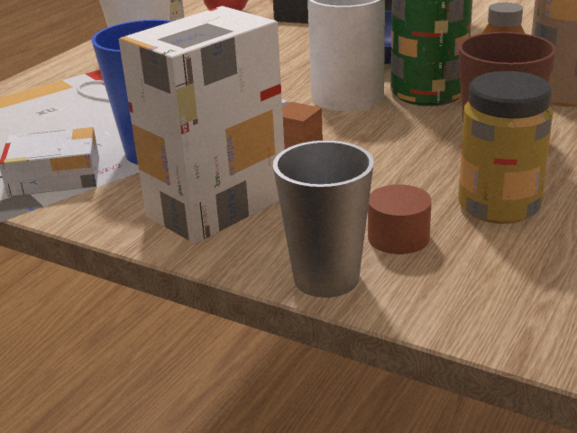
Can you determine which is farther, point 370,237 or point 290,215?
point 370,237

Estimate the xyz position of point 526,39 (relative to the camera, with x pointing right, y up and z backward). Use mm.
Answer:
(206, 154, -726)

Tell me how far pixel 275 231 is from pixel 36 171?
22.3 centimetres

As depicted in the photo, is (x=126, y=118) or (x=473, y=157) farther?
(x=126, y=118)

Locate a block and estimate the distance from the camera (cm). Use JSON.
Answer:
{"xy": [301, 124], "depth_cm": 76.4}

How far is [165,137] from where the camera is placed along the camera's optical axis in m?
0.623

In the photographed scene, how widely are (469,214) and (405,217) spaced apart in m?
0.086

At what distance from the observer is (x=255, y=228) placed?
0.670 meters

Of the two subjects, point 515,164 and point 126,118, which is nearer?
point 515,164

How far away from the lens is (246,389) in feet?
4.639

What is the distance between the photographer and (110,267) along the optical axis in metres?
0.656

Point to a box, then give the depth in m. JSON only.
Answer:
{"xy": [206, 118], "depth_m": 0.616}

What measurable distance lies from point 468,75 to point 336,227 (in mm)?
225

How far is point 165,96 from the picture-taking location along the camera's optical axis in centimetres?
60.0

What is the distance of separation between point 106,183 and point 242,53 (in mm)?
203

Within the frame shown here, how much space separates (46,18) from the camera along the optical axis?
330.8 centimetres

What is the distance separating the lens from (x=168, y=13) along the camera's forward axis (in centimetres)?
101.5

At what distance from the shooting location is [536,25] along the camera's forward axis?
83.0cm

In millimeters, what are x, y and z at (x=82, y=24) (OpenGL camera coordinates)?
(-792, 736, -3215)
